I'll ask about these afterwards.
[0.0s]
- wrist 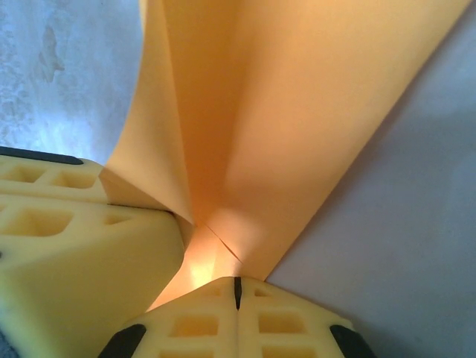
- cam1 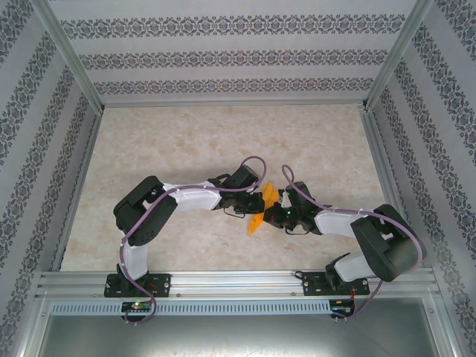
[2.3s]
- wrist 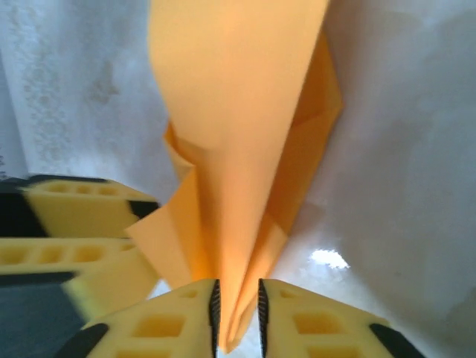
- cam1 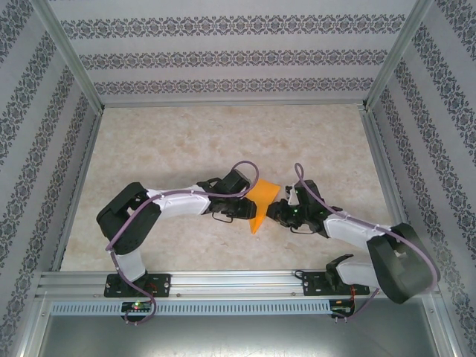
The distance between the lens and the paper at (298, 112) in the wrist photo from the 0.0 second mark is 6.5 centimetres.
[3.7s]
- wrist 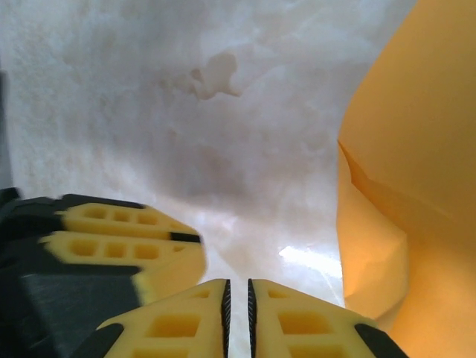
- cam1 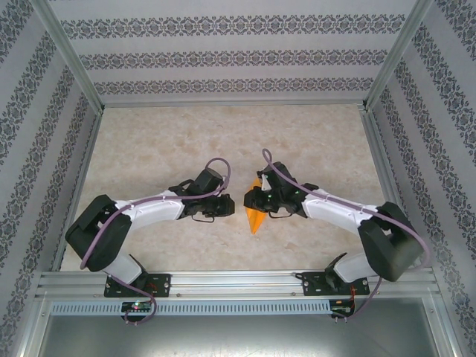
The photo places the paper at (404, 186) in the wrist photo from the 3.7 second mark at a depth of 11.8 centimetres.
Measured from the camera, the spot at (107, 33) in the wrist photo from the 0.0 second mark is 12.0 centimetres away.
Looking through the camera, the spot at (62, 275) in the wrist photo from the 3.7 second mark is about 9.6 centimetres away.
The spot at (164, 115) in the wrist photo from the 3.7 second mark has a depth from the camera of 21.9 centimetres.
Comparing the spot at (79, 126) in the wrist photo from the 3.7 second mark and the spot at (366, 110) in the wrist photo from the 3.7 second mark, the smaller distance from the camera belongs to the spot at (366, 110) in the wrist photo from the 3.7 second mark.
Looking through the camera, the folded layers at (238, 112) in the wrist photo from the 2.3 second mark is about 11.1 centimetres away.
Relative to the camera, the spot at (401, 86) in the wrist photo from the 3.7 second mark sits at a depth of 11.4 centimetres.
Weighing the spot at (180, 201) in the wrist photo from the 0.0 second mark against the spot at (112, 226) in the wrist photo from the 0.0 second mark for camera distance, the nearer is the spot at (112, 226) in the wrist photo from the 0.0 second mark.
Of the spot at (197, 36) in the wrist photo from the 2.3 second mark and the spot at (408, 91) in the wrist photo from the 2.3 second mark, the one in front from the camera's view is the spot at (408, 91) in the wrist photo from the 2.3 second mark.
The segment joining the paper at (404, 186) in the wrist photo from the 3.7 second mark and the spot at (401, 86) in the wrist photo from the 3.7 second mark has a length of 4.0 centimetres.
